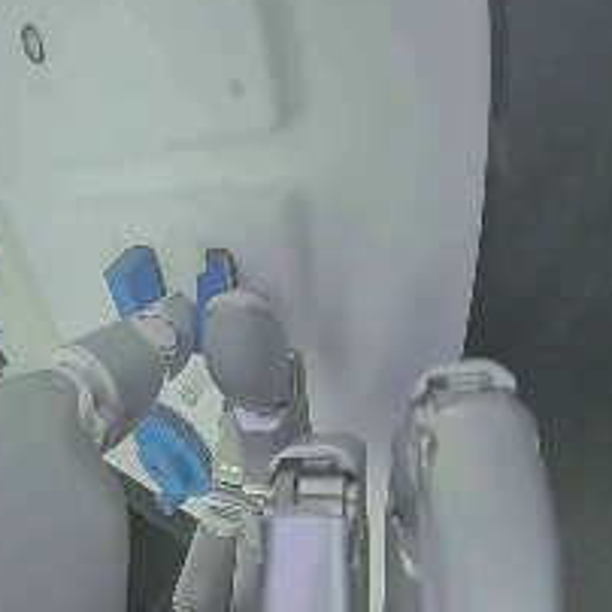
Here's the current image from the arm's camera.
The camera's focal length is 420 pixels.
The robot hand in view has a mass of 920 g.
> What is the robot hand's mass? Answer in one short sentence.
The robot hand's mass is 920 g.
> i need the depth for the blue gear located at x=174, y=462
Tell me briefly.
21.3 cm.
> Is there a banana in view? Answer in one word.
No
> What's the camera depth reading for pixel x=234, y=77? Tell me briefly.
It's 10.1 cm away.
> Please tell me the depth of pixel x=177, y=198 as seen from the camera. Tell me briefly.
Maybe 13.0 cm.
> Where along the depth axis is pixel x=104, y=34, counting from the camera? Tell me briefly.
The depth is 10.6 cm.
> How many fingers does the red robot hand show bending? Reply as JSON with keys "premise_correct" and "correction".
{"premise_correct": false, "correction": "The robot hand is grey, not red."}
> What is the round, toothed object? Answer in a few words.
A gear.
